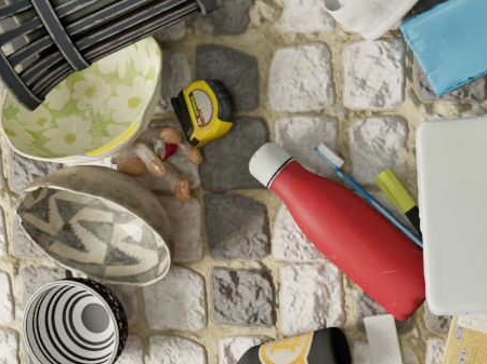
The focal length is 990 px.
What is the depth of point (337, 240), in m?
1.020
